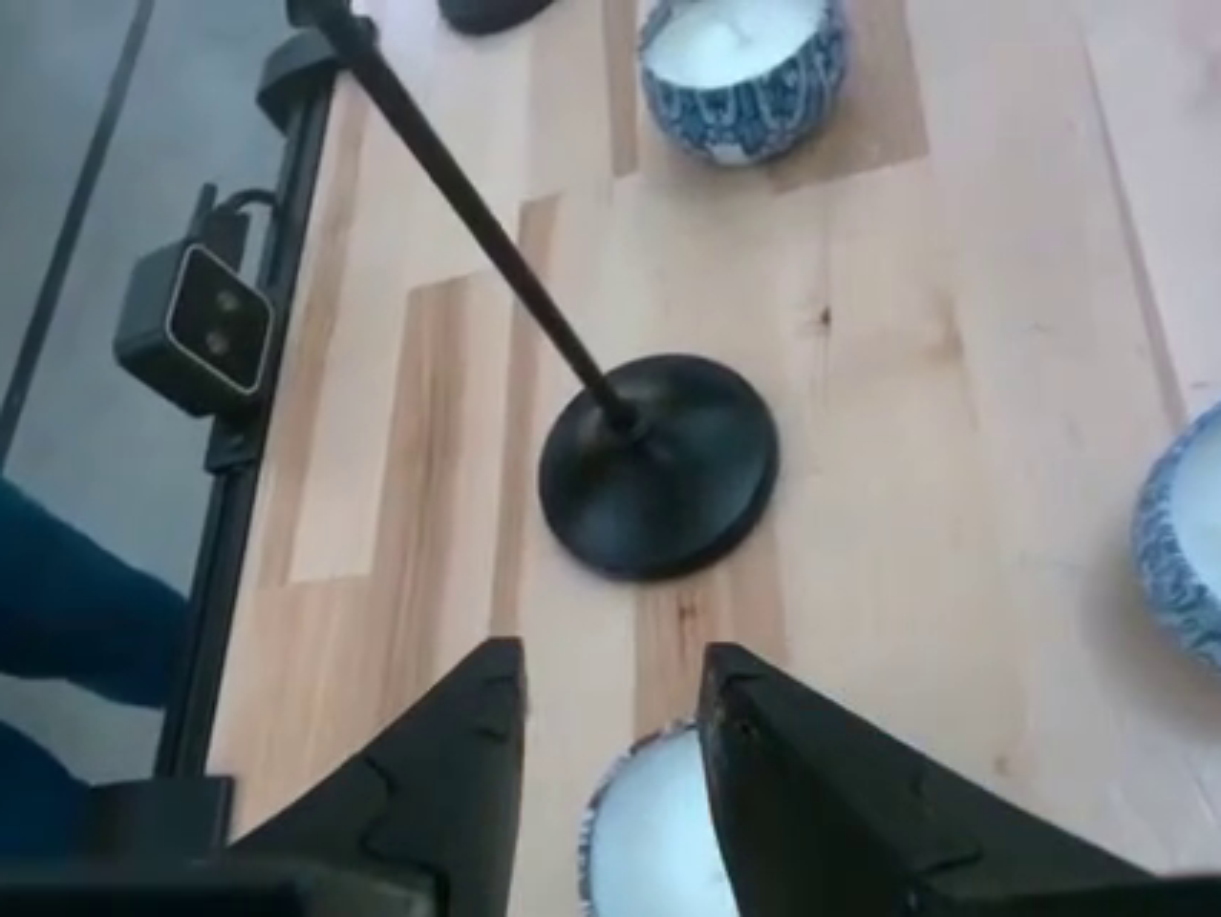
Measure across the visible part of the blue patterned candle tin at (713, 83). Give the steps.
True size ≈ 5.9 cm
Edge pixels: (643, 83), (841, 83)
Size in the image = 841 − 643 = 198 px
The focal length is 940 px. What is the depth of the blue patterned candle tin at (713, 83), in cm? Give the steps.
Depth = focal length × true size ÷ size in the image = 940 × 5.9 ÷ 198 = 28.0 cm
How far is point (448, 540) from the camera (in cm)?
29.1
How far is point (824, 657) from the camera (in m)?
0.23
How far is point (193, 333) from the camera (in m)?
0.32
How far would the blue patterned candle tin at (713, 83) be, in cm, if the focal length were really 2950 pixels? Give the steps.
Depth = focal length × true size ÷ size in the image = 2950 × 5.9 ÷ 198 = 87.9 cm
